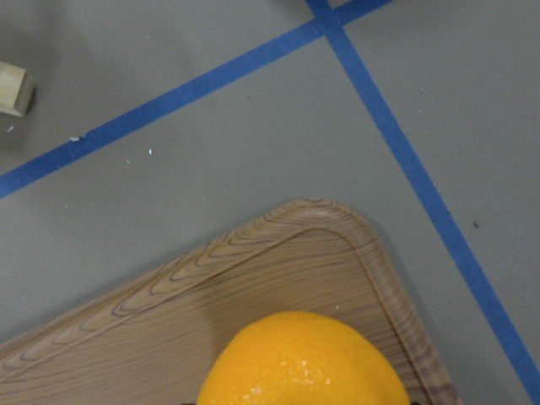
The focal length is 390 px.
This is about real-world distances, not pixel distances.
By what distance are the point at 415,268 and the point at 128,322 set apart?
0.131 m

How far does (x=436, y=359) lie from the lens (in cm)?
17.2

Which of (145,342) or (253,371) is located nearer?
(253,371)

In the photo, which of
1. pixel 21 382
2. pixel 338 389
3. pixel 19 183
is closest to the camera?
pixel 338 389

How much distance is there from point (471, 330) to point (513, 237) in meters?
0.049

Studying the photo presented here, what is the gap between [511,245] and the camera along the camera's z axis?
189 millimetres

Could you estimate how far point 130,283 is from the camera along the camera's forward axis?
0.171 metres

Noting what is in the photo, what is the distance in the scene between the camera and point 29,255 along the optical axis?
0.179 metres

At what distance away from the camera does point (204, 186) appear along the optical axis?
185 millimetres

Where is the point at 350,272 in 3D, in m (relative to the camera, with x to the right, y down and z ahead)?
(0.035, 0.030, 0.173)

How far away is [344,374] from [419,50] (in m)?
0.158

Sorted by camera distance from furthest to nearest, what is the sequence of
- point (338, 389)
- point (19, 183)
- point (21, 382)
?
point (19, 183), point (21, 382), point (338, 389)

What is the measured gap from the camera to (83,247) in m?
0.180

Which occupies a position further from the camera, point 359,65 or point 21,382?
point 359,65

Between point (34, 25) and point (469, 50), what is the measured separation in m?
0.216

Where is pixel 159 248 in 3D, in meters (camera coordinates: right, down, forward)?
(-0.051, 0.021, 0.181)

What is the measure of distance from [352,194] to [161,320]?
0.338 feet

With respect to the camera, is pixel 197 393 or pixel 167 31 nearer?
pixel 197 393

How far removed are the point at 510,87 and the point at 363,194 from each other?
9.4 centimetres

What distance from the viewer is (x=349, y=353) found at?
0.447 ft

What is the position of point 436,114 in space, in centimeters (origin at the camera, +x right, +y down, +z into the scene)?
(8.2, -4.4, 19.4)

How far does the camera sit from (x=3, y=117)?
185 millimetres

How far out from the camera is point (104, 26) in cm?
19.1
